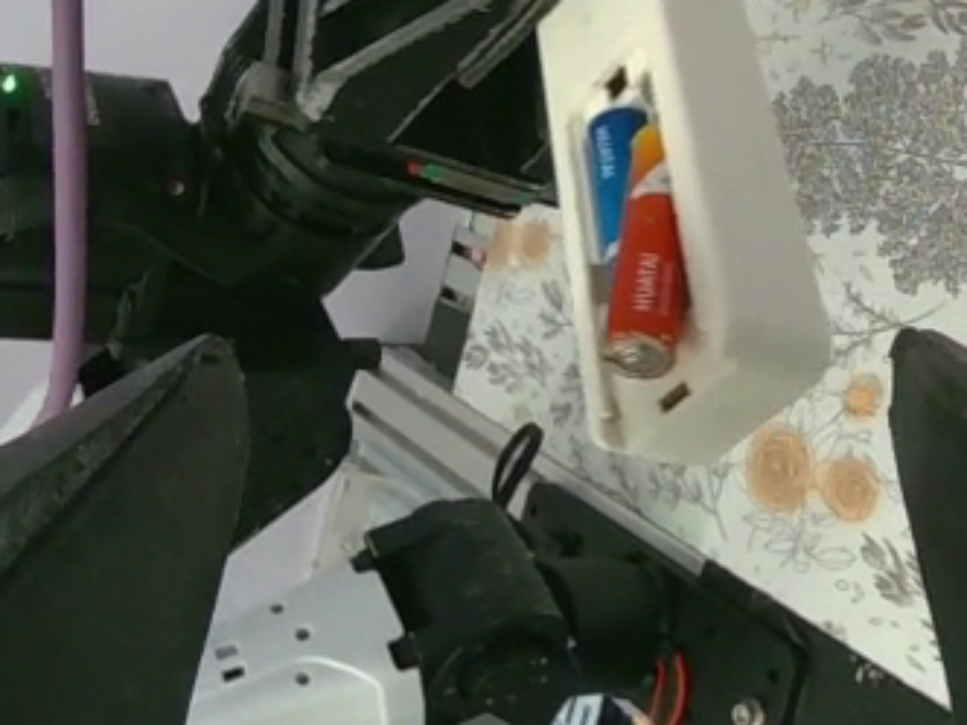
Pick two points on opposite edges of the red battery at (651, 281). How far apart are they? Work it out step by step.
Actual size ≈ 3.1 cm
Opposite edges: (637, 378), (669, 165)
Apparent size = sqrt((669 - 637)^2 + (378 - 165)^2) = 215 px
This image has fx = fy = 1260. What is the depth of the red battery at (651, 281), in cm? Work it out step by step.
Distance from the camera = focal length * actual size / apparent size = 1260 * 3.1 / 215 = 18.2 cm
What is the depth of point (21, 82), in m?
0.309
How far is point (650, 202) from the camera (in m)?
0.181
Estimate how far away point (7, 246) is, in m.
0.307
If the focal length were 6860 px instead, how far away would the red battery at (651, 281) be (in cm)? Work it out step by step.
Distance from the camera = focal length * actual size / apparent size = 6860 * 3.1 / 215 = 98.9 cm
